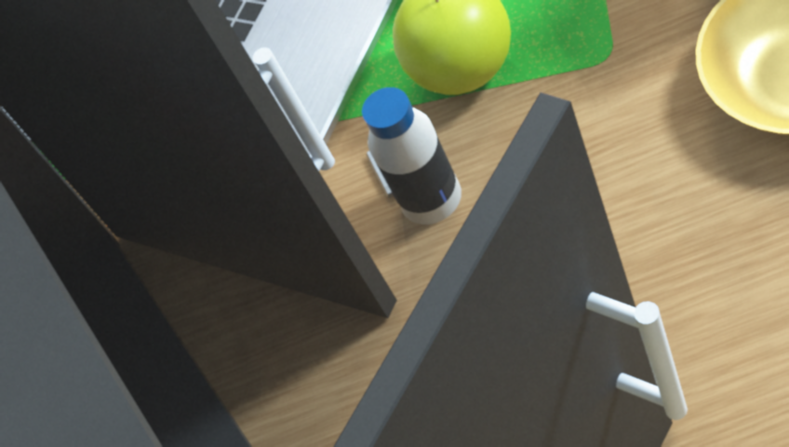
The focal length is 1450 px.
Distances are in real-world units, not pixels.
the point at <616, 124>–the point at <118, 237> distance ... 36 cm
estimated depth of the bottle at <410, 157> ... 90 cm
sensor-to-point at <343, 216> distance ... 85 cm
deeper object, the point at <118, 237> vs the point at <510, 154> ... the point at <118, 237>
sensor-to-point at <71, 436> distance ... 56 cm
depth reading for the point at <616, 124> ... 96 cm
